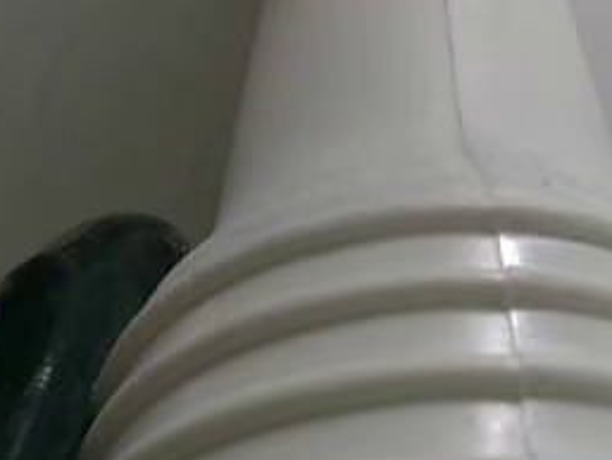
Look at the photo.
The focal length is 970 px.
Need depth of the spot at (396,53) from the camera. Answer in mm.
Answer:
The spot at (396,53) sits about 73 mm away.
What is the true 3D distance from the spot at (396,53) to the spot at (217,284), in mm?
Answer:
I'd say 23 mm.
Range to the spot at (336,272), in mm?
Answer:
The spot at (336,272) sits about 59 mm away.
